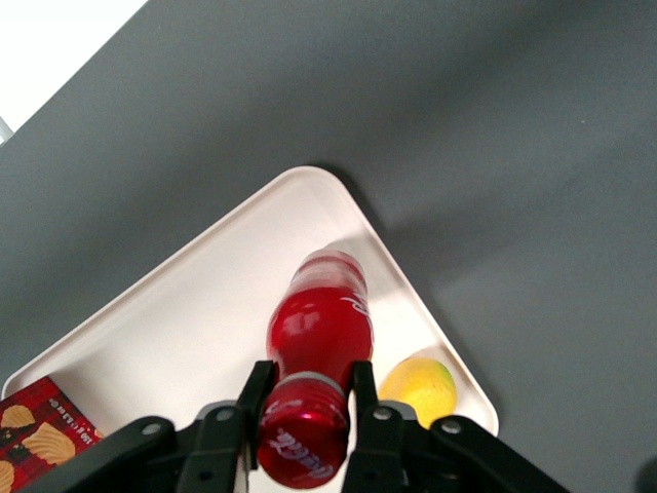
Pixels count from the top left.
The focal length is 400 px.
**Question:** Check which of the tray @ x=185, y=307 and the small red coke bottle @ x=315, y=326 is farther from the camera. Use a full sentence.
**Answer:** Ranking the tray @ x=185, y=307 and the small red coke bottle @ x=315, y=326 by depth, the farther comes out as the tray.

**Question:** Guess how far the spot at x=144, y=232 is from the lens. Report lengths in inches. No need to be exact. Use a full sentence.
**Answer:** The camera sees the spot at x=144, y=232 at a depth of 13 in.

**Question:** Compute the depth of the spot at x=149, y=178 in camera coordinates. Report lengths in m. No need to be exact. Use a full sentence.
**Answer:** The estimated depth of the spot at x=149, y=178 from the camera is 0.31 m.

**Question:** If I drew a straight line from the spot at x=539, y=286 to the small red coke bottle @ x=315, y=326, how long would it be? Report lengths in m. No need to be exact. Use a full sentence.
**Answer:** The Euclidean distance from the spot at x=539, y=286 to the small red coke bottle @ x=315, y=326 measures 0.20 m.

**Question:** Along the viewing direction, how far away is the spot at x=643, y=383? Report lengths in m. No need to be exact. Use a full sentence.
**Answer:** In camera coordinates, the spot at x=643, y=383 has a depth of 0.29 m.

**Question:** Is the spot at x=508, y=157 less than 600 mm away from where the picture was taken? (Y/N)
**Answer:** Y

